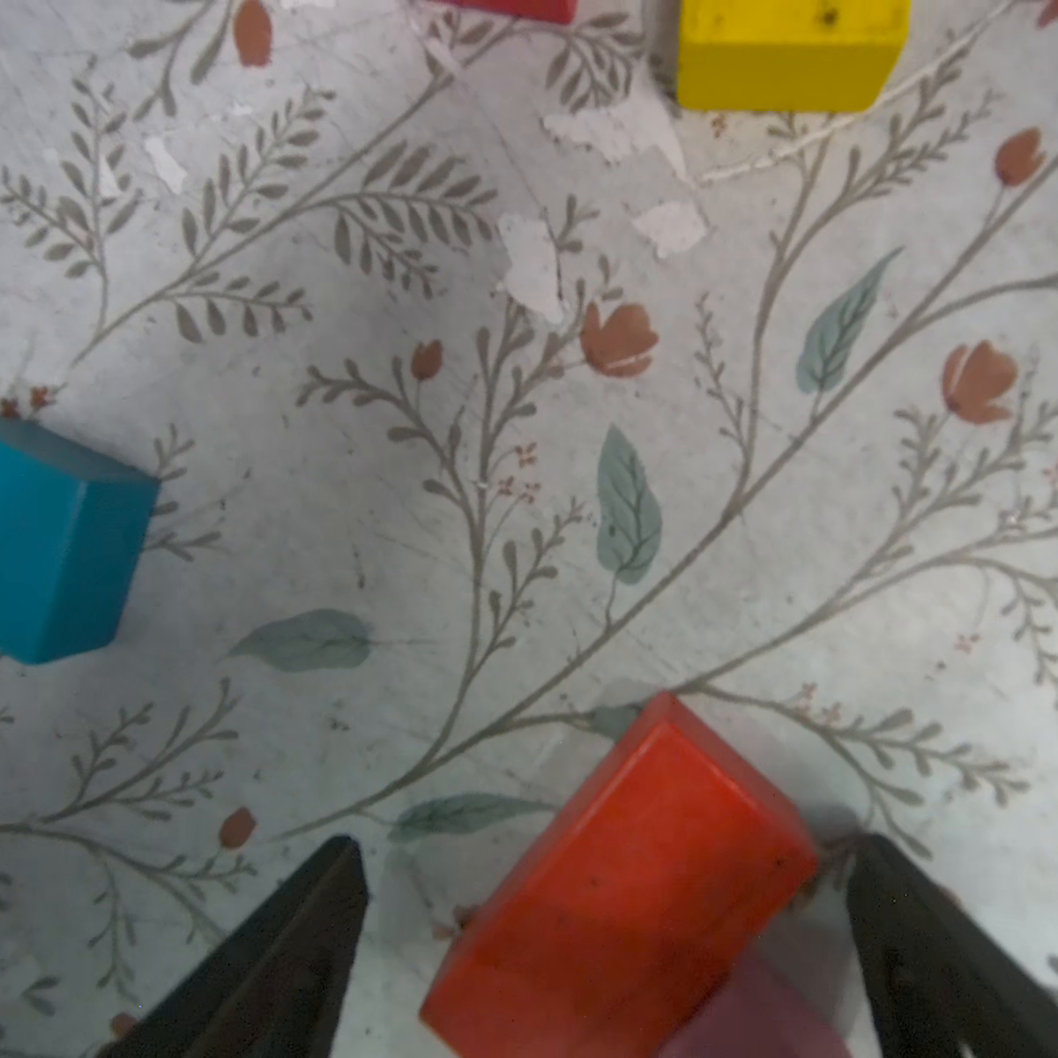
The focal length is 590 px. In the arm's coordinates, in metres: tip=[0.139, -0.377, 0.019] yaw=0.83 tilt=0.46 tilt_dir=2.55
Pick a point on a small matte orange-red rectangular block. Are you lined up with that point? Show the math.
Small matte orange-red rectangular block: at (624, 880)
Where the gripper would land: (601, 863)
Gap right in the picture: about 0.004 m
Gap up in the picture: about 0.003 m
Picture right, in the arm's axes = (cos(yaw), sin(yaw)) = (cos(0.83), sin(0.83)) = (0.675, 0.738)
Picture up, in the arm's axes = (-sin(yaw), cos(yaw)) = (-0.738, 0.675)
Move = gap right * picture right + gap up * picture up = 0.004 * (0.675, 0.738) + 0.003 * (-0.738, 0.675) = (0.000, 0.005) m
New position = tip + move = (0.139, -0.377) + (0.000, 0.005) = (0.139, -0.372) m
Distance to move = sqrt(0.000^2 + 0.005^2) = 0.005 m
Lined up (within 0.02 m)? 0.005 < 0.02, so yes
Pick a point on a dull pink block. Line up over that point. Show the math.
Dull pink block: at (755, 1018)
Where the gripper would land: (601, 863)
Gap right in the picture: about 0.023 m
Gap up in the picture: about -0.017 m
Picture right, in the arm's axes = (cos(yaw), sin(yaw)) = (cos(0.83), sin(0.83)) = (0.675, 0.738)
Picture up, in the arm's axes = (-sin(yaw), cos(yaw)) = (-0.738, 0.675)
Move = gap right * picture right + gap up * picture up = 0.023 * (0.675, 0.738) + (-0.017) * (-0.738, 0.675) = (0.028, 0.005) m
New position = tip + move = (0.139, -0.377) + (0.028, 0.005) = (0.167, -0.372) m
Distance to move = sqrt(0.028^2 + 0.005^2) = 0.028 m
Lined up to begin with (within 0.02 m)? 0.028 >= 0.02, so no
